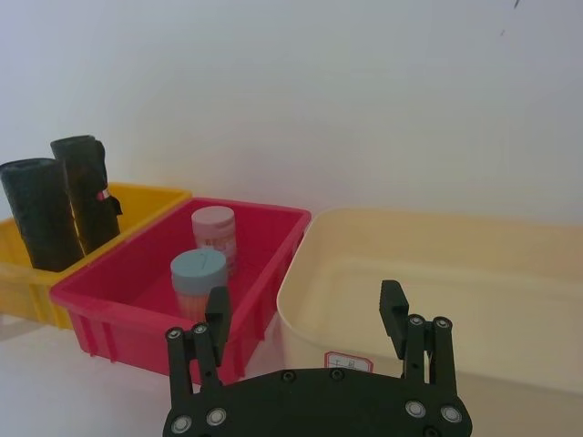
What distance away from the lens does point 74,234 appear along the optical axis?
37.8cm

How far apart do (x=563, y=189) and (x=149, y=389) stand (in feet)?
1.61

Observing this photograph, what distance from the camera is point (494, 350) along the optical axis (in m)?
0.34

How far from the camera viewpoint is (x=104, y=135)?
0.58 m

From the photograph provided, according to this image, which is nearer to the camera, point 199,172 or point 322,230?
point 322,230

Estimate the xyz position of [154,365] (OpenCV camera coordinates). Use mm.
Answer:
(-121, 129, 311)

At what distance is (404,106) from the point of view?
0.43 metres

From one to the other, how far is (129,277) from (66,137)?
36.7 cm

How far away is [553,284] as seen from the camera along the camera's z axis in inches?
16.47

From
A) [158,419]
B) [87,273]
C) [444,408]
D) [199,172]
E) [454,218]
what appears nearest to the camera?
[444,408]

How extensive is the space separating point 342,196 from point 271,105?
0.518 feet

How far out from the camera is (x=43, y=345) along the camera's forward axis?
34.4 cm

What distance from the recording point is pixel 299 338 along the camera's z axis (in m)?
0.24

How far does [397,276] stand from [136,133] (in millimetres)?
447

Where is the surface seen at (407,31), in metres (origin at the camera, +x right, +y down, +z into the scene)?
(0.129, -0.211, 0.399)

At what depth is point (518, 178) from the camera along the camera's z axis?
42.8 cm

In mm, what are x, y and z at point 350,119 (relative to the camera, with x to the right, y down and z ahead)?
(73, -127, 459)

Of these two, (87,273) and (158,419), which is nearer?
(158,419)

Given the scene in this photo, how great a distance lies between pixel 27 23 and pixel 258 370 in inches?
24.08

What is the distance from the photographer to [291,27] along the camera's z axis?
0.43 m

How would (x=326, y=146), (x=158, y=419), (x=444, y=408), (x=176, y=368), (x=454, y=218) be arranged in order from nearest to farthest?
(x=444, y=408)
(x=176, y=368)
(x=158, y=419)
(x=454, y=218)
(x=326, y=146)

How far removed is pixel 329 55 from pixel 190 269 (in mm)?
302

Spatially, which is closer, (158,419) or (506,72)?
(158,419)
